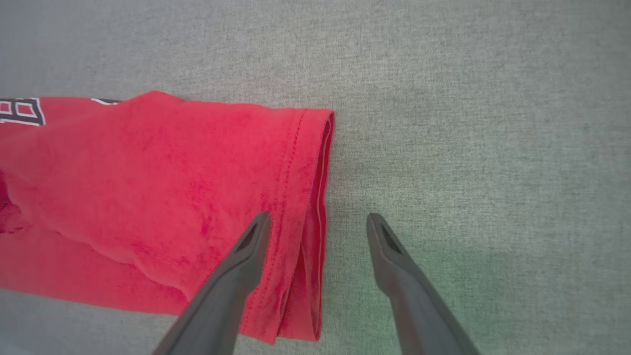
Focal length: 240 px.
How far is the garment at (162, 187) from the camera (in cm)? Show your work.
True size ≈ 13.5 cm
Edges: (154, 312), (168, 95)
Size in the image = √((168 - 154)² + (312 - 95)²) = 217 px
Distance from the camera = focal length × true size / size in the image = 240 × 13.5 / 217 = 14.9 cm
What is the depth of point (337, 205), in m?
0.133
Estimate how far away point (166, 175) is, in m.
0.141
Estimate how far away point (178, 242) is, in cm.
13.8
